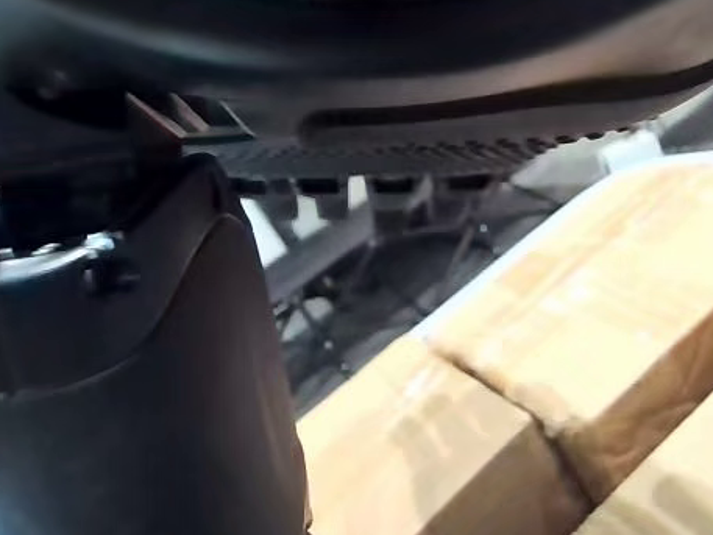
Quick one: the surface at (559, 425) nearer the lens than the surface at (395, 145)? Return a boolean. Answer: false
What's the camera's distance to the surface at (147, 5), in m? Answer: 0.042 m
How far does the surface at (278, 396) lie from the point of view of this shot, in m? Answer: 0.078 m
In terms of distance from the camera, does the surface at (532, 396) exceed the surface at (211, 64)? Return a boolean. Answer: true
